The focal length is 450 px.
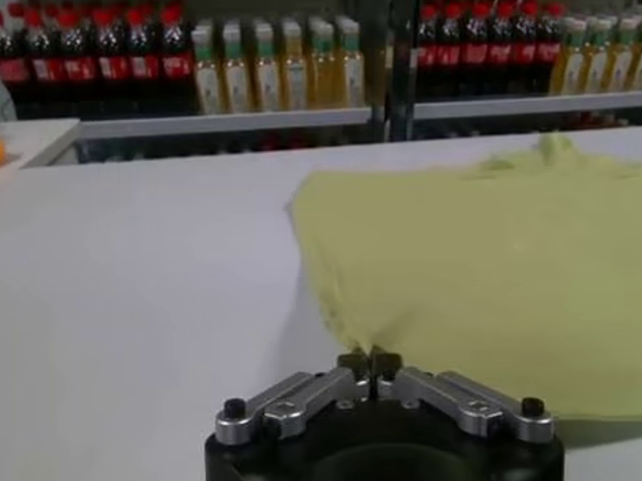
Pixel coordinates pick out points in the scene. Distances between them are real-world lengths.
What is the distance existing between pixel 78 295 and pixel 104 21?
901mm

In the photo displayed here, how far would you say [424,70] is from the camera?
3.848 ft

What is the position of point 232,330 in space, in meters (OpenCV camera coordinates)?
(-0.067, 0.068, 0.343)

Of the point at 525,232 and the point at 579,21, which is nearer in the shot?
the point at 525,232

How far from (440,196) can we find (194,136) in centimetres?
101.1

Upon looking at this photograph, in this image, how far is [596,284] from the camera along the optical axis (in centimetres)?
36.6

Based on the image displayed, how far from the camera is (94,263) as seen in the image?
0.430 m

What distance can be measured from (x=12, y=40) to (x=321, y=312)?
3.546 ft

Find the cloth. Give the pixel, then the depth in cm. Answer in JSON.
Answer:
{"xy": [559, 281], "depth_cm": 37.1}

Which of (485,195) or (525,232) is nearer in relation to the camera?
(525,232)

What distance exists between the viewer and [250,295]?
38.1 centimetres

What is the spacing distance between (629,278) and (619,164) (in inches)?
12.16

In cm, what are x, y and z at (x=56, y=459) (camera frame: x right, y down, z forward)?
(-14.8, 12.3, 25.3)

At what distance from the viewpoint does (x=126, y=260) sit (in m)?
0.433

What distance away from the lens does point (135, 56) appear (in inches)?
42.10

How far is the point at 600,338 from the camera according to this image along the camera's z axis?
1.021 ft

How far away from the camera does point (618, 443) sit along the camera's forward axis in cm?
24.7

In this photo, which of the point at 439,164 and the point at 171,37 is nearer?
the point at 439,164
